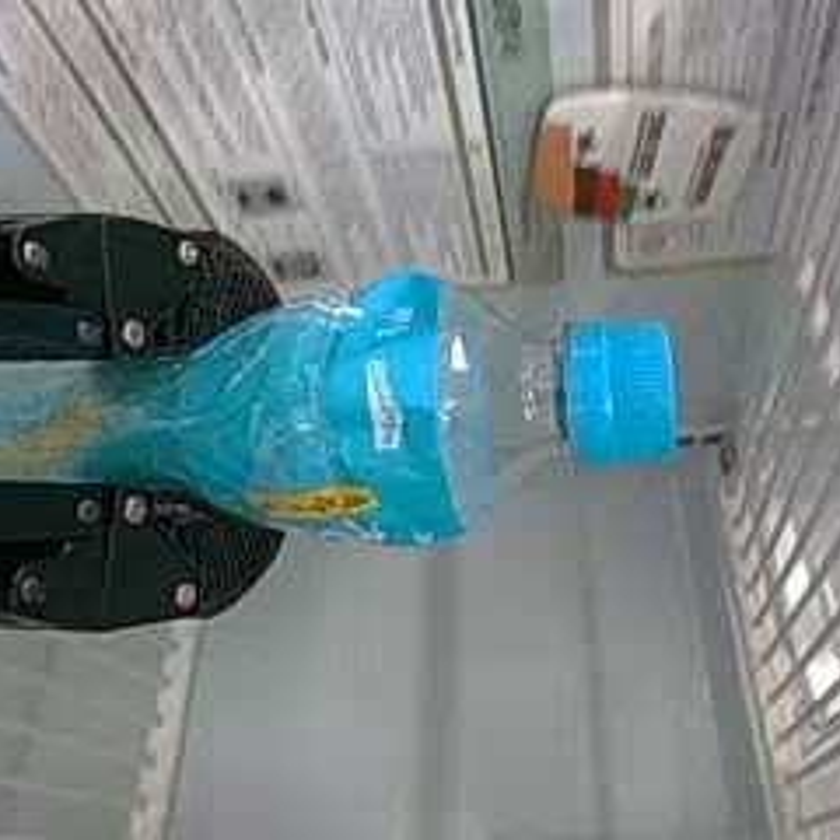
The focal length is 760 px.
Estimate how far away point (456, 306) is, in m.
0.120
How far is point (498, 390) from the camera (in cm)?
11.8
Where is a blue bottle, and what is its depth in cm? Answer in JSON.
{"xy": [351, 421], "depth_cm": 11.4}
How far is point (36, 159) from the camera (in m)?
0.240
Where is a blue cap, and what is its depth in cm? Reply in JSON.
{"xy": [617, 355], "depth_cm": 11.7}
